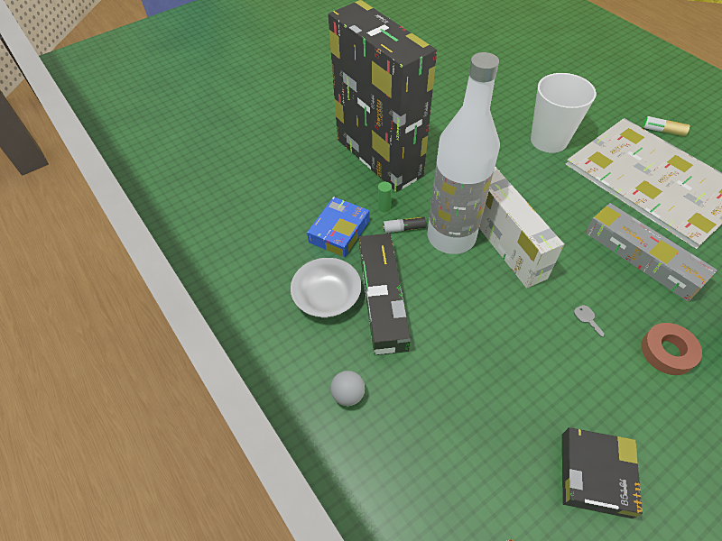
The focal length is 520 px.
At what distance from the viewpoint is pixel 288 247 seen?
80.7cm

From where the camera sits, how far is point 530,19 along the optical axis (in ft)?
3.805

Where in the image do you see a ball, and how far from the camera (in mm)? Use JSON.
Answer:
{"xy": [347, 388], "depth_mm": 630}

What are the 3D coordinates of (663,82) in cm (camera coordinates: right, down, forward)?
(59.2, -36.8, 102.1)

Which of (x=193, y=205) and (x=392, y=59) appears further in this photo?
(x=193, y=205)

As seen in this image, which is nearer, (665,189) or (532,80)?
(665,189)

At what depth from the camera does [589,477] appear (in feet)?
1.893

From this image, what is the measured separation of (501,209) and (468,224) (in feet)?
0.165

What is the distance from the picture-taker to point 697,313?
0.725m

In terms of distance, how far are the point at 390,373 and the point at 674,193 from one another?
1.820ft

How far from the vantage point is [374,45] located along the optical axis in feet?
2.307

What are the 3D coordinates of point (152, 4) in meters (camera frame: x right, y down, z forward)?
(-0.530, -0.679, 1.330)

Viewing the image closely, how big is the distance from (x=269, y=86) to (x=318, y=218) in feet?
1.282

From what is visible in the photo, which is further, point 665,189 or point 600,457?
point 665,189

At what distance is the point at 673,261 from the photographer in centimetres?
73.1

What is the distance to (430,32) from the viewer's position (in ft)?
3.738

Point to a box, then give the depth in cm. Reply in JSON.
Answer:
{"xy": [338, 226], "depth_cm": 79.4}

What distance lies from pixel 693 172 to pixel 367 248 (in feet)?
1.860

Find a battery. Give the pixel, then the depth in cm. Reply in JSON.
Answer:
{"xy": [404, 224], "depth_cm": 80.7}

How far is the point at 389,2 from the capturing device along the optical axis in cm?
121.4
